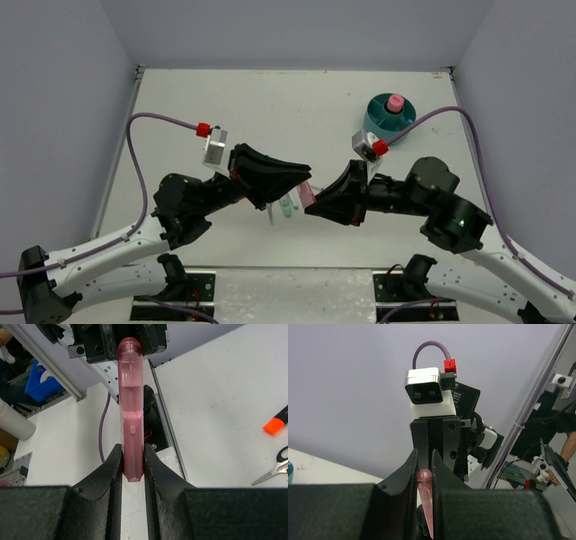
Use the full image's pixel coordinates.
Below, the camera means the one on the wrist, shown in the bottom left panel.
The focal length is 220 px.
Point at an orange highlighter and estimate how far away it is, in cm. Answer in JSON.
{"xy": [285, 415], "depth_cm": 45.1}
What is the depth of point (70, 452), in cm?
70.1
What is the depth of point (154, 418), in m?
0.586
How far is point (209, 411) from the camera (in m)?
0.561
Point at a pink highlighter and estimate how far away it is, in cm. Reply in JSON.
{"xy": [132, 407], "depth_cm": 11.1}
